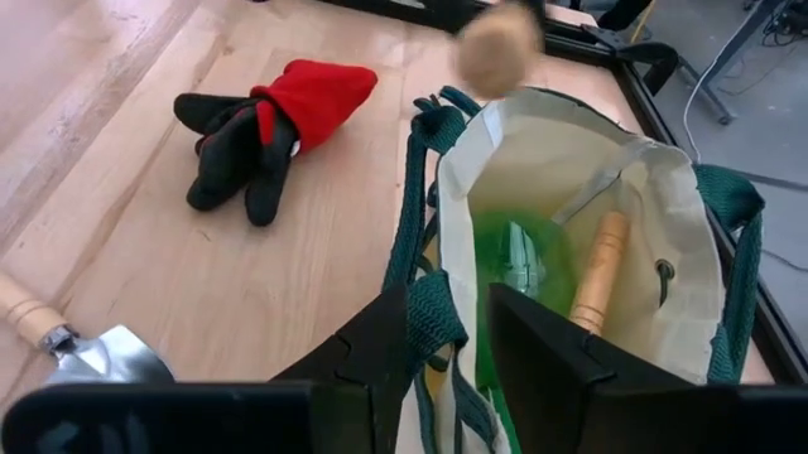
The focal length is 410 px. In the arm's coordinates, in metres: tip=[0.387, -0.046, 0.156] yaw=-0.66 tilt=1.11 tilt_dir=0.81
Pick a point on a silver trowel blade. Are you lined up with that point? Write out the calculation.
Silver trowel blade: at (114, 358)
Going straight down, the gripper lands at: (437, 316)
Offset right in the picture ~ -0.144 m
Offset up in the picture ~ 0.037 m, ignoring height (the point only appears below the landing spot because of the viewpoint)
Picture right, in the arm's axes = (cos(yaw), sin(yaw)) = (cos(-0.66), sin(-0.66)) = (0.790, -0.613)
Picture up, in the arm's axes = (-sin(yaw), cos(yaw)) = (0.613, 0.790)
Move = offset right * picture right + offset up * picture up = -0.144 * (0.790, -0.613) + 0.037 * (0.613, 0.790) = (-0.091, 0.118) m
New position = tip + move = (0.387, -0.046) + (-0.091, 0.118) = (0.296, 0.072) m
Distance to move = sqrt((-0.091)**2 + 0.118**2) = 0.149 m
Lined up (within 0.02 m)? 0.149 >= 0.02, so no
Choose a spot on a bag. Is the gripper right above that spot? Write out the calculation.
Bag: at (539, 157)
Going straight down, the gripper lands at: (437, 316)
Offset right in the picture ~ 0.074 m
Offset up in the picture ~ 0.127 m
Picture right, in the arm's axes = (cos(yaw), sin(yaw)) = (cos(-0.66), sin(-0.66)) = (0.790, -0.613)
Picture up, in the arm's axes = (-sin(yaw), cos(yaw)) = (0.613, 0.790)
Move = offset right * picture right + offset up * picture up = 0.074 * (0.790, -0.613) + 0.127 * (0.613, 0.790) = (0.136, 0.055) m
New position = tip + move = (0.387, -0.046) + (0.136, 0.055) = (0.523, 0.009) m
Distance to move = sqrt(0.136**2 + 0.055**2) = 0.147 m
Lined up (within 0.02 m)? 0.147 >= 0.02, so no
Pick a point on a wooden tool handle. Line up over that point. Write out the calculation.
Wooden tool handle: at (590, 304)
Going straight down, the gripper lands at: (437, 316)
Offset right in the picture ~ 0.099 m
Offset up in the picture ~ 0.052 m
Picture right, in the arm's axes = (cos(yaw), sin(yaw)) = (cos(-0.66), sin(-0.66)) = (0.790, -0.613)
Picture up, in the arm's axes = (-sin(yaw), cos(yaw)) = (0.613, 0.790)
Move = offset right * picture right + offset up * picture up = 0.099 * (0.790, -0.613) + 0.052 * (0.613, 0.790) = (0.110, -0.020) m
New position = tip + move = (0.387, -0.046) + (0.110, -0.020) = (0.497, -0.066) m
Distance to move = sqrt(0.110**2 + (-0.020)**2) = 0.112 m
Lined up already (within 0.02 m)? 0.112 >= 0.02, so no
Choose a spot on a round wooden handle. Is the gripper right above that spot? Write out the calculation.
Round wooden handle: at (27, 313)
Going straight down, the gripper lands at: (437, 316)
Offset right in the picture ~ -0.193 m
Offset up in the picture ~ 0.055 m
Picture right, in the arm's axes = (cos(yaw), sin(yaw)) = (cos(-0.66), sin(-0.66)) = (0.790, -0.613)
Picture up, in the arm's axes = (-sin(yaw), cos(yaw)) = (0.613, 0.790)
Move = offset right * picture right + offset up * picture up = -0.193 * (0.790, -0.613) + 0.055 * (0.613, 0.790) = (-0.119, 0.162) m
New position = tip + move = (0.387, -0.046) + (-0.119, 0.162) = (0.268, 0.116) m
Distance to move = sqrt((-0.119)**2 + 0.162**2) = 0.201 m
Lined up (within 0.02 m)? 0.201 >= 0.02, so no
